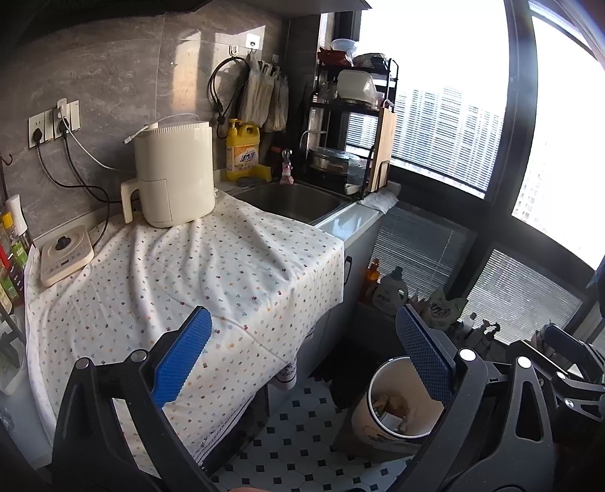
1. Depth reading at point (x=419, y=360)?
3.2 inches.
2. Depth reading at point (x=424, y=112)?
29.9 inches.
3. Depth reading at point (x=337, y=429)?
33.7 inches.
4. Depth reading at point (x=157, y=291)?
13.8 inches.
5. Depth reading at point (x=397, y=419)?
19.7 inches.
